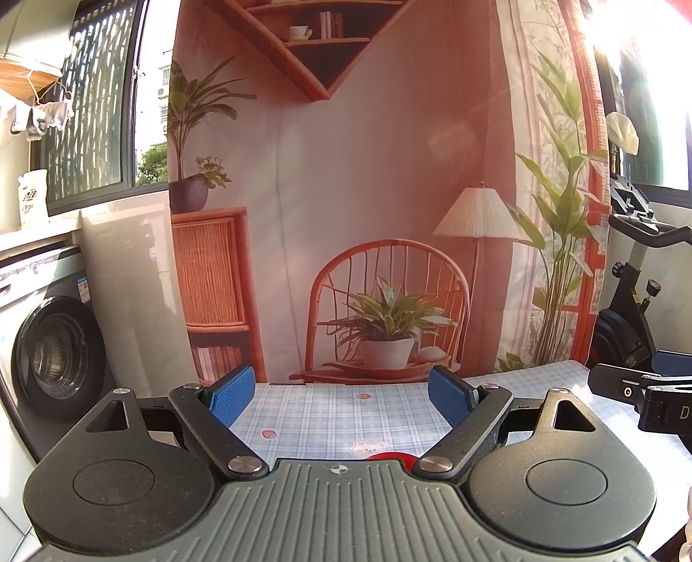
[request] Could you figure out which of the surface at x=241, y=142 and the surface at x=126, y=98 is farther away?
[reply] surface at x=126, y=98
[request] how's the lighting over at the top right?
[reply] very bright and overexposed
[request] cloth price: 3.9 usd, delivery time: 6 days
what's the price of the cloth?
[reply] the cloth costs 3.9 usd.
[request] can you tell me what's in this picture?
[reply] a dark robot gripper with blue pads reaches over a surface with a checked cloth, in front of a reddish backdrop printed with a chair, lamp and plants, with a washing machine on the left and an exercise bike on the right.
[request] What is the depth value of the table located at x=328, y=415? Measure in m. Digits only.
[reply] 0.614
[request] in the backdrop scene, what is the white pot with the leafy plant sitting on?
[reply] a wooden chair
